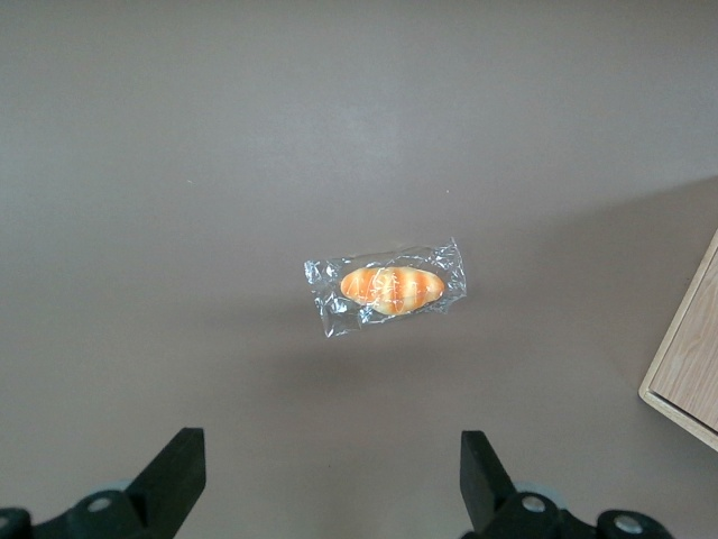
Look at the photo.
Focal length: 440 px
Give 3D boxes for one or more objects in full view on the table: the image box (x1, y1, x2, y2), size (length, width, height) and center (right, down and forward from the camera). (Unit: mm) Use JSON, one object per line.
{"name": "plastic wrapped bread", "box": [305, 239, 466, 337], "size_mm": [198, 98, 33], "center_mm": [39, 22, 557]}

